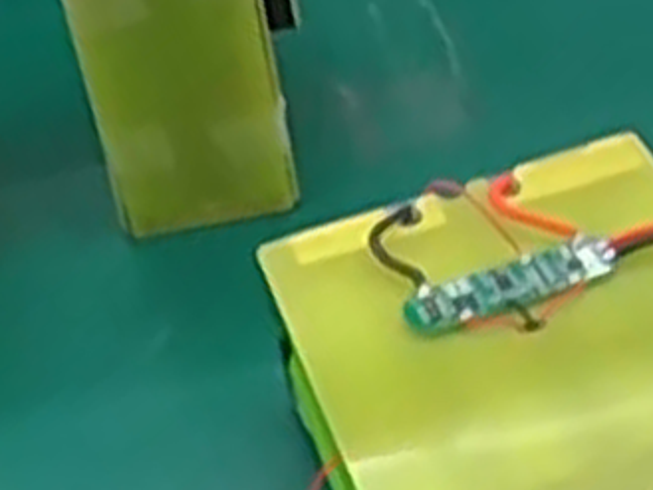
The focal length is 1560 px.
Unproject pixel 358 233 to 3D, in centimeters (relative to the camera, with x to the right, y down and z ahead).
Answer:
(1.0, -0.4, 49.1)

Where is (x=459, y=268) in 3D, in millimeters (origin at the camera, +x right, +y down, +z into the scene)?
(40, 7, 476)

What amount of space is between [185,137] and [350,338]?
6.80 inches

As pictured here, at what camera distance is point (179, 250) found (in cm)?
63.1

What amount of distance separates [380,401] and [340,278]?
0.046m

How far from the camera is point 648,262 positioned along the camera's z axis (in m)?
0.468

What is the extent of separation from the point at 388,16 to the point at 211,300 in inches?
7.68

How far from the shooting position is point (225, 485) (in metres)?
0.515

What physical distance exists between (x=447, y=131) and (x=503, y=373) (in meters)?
0.242

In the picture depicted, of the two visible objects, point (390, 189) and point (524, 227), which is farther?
point (390, 189)

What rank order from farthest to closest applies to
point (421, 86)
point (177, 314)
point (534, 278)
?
point (421, 86) → point (177, 314) → point (534, 278)

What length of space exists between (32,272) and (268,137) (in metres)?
0.112

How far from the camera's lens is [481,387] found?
45.3 centimetres

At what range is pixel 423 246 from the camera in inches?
19.02

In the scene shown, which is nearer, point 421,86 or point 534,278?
point 534,278

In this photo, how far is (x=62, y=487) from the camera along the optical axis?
1.775 feet

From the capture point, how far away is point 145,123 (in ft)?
1.986

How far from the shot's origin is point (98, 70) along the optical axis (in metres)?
0.592

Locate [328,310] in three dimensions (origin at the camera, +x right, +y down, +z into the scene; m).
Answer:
(0.001, 0.019, 0.470)

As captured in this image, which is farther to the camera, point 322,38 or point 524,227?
point 322,38

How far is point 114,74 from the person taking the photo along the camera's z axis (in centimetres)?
59.3

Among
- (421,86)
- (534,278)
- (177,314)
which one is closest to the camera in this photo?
(534,278)

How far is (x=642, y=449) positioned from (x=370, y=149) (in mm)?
255
